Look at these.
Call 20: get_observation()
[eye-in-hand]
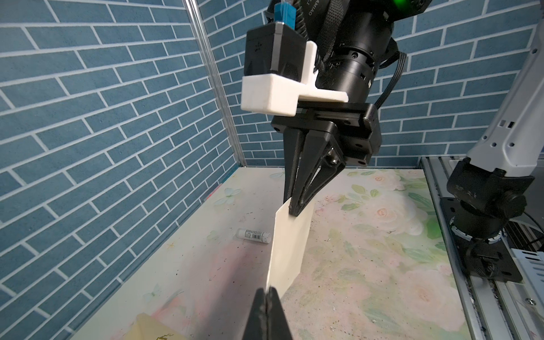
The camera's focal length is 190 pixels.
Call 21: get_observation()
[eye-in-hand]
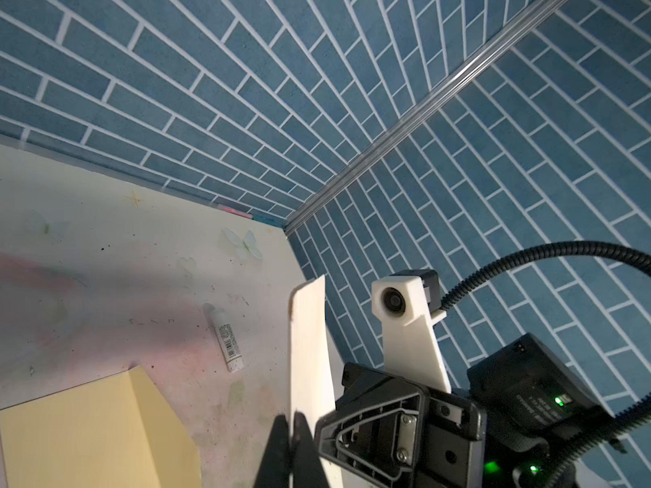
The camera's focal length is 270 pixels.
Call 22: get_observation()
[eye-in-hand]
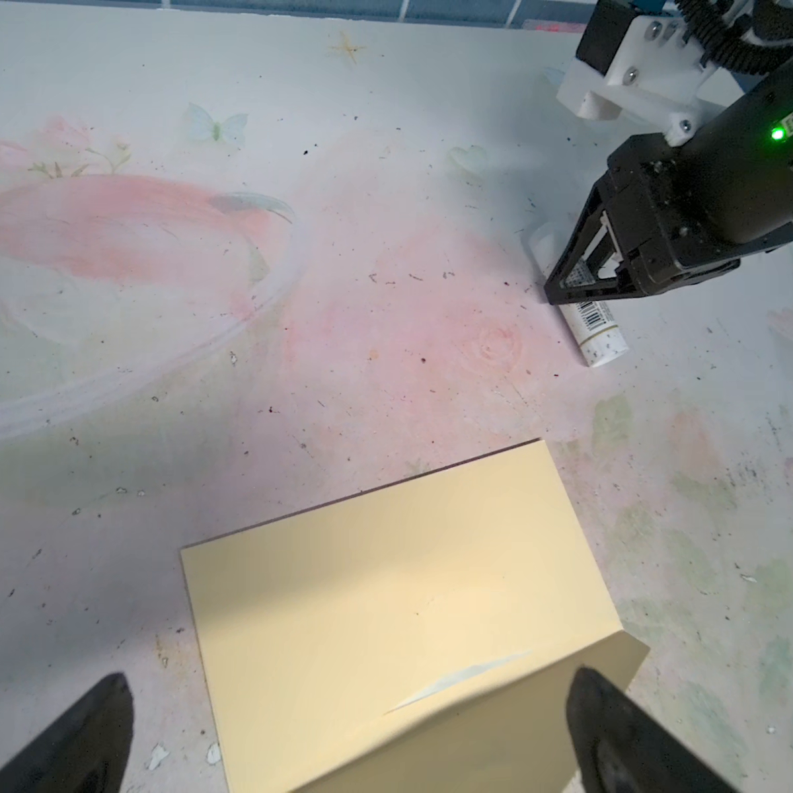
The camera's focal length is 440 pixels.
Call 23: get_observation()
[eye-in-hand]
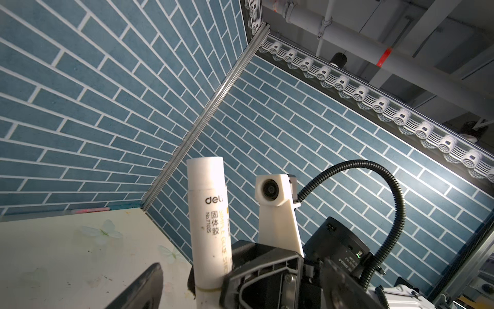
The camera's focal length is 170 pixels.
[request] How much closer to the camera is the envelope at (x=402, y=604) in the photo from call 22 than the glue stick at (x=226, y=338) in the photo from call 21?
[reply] 21.0 centimetres
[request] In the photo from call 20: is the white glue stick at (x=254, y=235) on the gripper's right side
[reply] nope
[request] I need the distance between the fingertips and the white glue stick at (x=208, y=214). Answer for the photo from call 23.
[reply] 3.3 centimetres
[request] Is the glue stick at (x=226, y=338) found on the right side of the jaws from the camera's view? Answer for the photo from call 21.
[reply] nope
